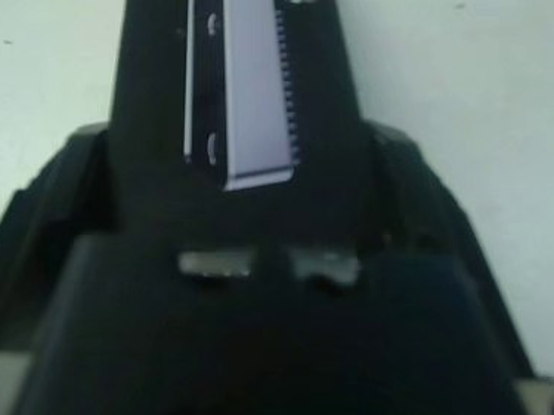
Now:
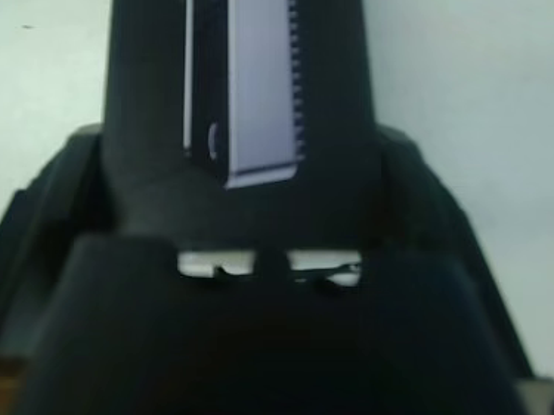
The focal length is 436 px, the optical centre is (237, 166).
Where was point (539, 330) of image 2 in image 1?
out of view
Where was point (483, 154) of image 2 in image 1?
[477, 174]
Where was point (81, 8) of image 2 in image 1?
[69, 28]
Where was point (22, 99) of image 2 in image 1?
out of view
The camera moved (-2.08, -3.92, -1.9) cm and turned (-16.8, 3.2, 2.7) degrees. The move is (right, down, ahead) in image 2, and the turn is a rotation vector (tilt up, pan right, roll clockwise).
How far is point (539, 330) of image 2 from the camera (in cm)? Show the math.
Match in image 1: out of view, so can't triangulate
Depth by eye ≈ 16.3 cm
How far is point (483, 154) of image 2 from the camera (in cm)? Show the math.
Match in image 1: (477, 174)
Lens distortion: small
With the camera's turn undone = (477, 174) rotated by (16.8, -3.2, -2.7) degrees = (452, 34)
Disparity in y = 34 − 154 = -120 px
Pixels from centre = 34 − 166 = -132 px
Depth = (focal length × move down − pixels from centre × move ahead) ÷ disparity = (436 × (-3.92) − (-132) × (-1.9)) ÷ (-120) = (-1709.12 − 250.8) ÷ (-120) = -1959.92 ÷ (-120) = 16.3 cm
